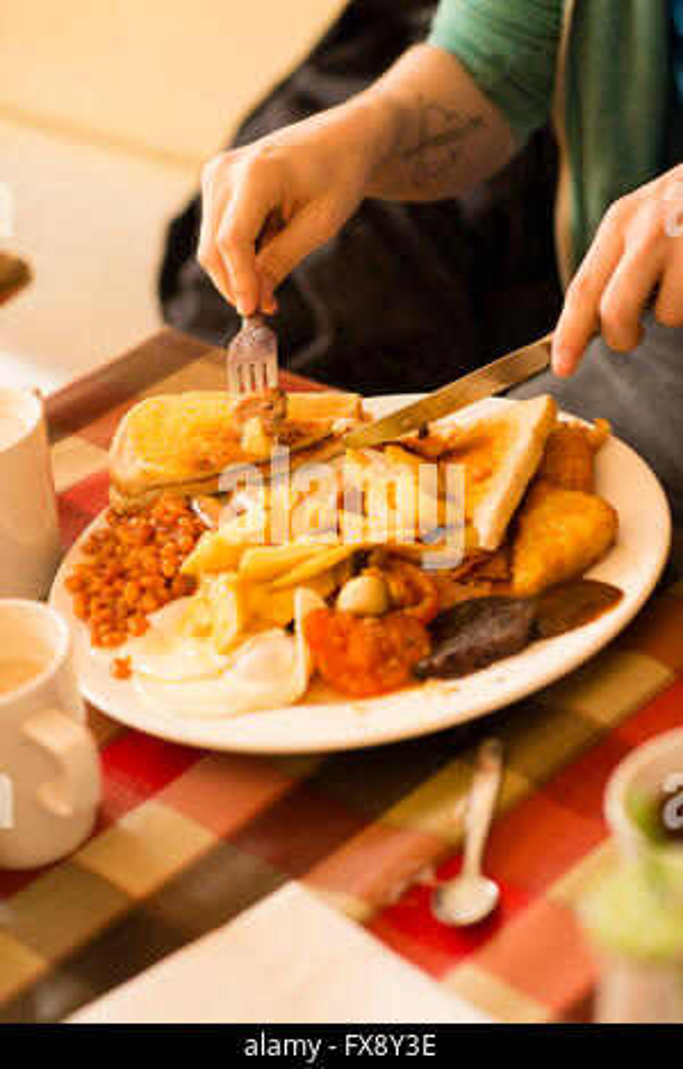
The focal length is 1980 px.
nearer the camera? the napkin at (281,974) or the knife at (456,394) napkin
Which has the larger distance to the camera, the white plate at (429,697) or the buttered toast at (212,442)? buttered toast
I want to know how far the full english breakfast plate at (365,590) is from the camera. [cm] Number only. 89.9
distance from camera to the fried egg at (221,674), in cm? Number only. 90.0
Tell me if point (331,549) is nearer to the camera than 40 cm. Nope
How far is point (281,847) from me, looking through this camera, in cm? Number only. 83.9
